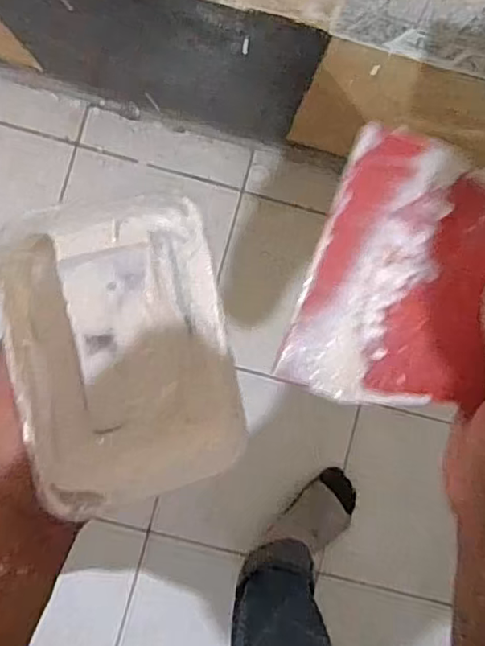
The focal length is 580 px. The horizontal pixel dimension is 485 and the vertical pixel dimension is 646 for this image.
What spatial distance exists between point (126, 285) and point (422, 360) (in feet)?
0.61

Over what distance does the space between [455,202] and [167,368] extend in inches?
8.25

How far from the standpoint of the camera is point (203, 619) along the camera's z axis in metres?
1.10

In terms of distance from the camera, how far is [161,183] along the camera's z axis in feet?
3.27

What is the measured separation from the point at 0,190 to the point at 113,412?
0.79 metres

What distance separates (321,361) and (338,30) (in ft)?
1.12

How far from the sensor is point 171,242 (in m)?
0.37

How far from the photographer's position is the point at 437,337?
0.886 feet

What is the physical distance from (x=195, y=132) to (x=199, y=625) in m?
0.86

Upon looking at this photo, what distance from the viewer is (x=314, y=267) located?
26.8 centimetres

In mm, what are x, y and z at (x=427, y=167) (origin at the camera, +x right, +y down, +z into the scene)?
(81, -69, 242)

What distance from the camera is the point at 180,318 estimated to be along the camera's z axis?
0.38 metres

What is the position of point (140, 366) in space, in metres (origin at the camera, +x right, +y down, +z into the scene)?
(-0.063, 0.023, 0.376)

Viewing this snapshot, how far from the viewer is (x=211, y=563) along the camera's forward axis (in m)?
1.10

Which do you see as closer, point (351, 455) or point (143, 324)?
point (143, 324)

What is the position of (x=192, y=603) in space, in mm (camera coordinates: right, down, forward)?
(-82, 467, 1100)

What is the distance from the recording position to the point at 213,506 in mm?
1092

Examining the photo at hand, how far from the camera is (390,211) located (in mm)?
252

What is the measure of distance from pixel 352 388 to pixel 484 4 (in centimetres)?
29.1
